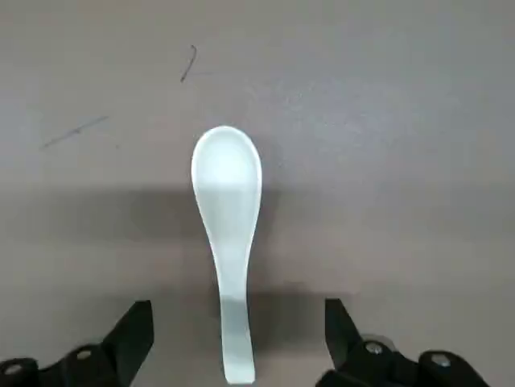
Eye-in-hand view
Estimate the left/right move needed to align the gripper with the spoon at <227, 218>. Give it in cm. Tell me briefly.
0.8 centimetres left, approximately.
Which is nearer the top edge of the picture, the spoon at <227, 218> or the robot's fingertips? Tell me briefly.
The spoon at <227, 218> is closer to the top edge than the robot's fingertips.
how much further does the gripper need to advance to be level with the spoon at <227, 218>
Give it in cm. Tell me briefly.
Looks like 1.3 centimetres.
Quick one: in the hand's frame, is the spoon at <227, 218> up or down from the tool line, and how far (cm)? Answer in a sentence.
The spoon at <227, 218> is 4.1 centimetres up.
